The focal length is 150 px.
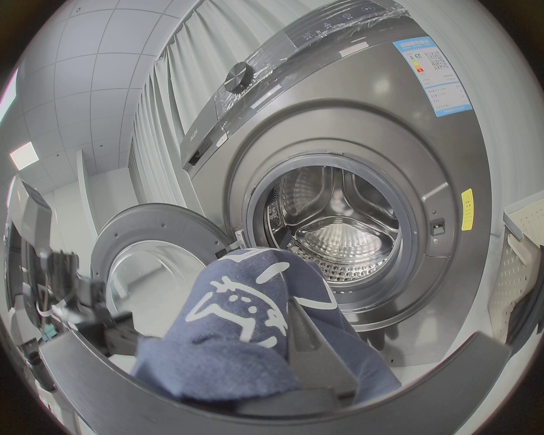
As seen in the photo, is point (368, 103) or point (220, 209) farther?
point (220, 209)

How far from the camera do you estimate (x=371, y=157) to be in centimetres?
16.2

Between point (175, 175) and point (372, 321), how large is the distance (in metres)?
1.536

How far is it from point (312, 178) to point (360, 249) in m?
0.307

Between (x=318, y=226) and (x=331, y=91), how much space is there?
1.539 feet

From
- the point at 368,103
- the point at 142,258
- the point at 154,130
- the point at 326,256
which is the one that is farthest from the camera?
the point at 154,130

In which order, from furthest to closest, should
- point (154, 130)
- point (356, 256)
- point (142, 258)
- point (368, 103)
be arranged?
1. point (154, 130)
2. point (356, 256)
3. point (142, 258)
4. point (368, 103)

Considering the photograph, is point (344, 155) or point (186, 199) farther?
point (186, 199)

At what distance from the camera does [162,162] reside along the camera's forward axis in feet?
4.047

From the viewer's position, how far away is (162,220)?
282mm

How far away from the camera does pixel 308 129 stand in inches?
7.55

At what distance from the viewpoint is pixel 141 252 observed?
0.813 ft

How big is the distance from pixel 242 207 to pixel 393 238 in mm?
490

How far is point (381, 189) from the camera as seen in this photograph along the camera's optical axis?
164mm

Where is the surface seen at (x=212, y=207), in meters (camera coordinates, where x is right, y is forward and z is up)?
(-0.161, 0.378, 0.025)

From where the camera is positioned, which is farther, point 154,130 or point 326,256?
point 154,130

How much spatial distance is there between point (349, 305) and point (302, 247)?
0.355m

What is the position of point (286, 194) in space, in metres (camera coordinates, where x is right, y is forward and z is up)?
(0.054, 0.579, 0.089)

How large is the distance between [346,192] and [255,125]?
1.159ft

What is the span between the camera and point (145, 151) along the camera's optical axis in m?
1.481

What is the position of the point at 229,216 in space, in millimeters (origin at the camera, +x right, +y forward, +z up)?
(-108, 362, 0)

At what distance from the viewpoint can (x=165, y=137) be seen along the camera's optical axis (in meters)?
1.098

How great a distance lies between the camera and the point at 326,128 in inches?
7.02
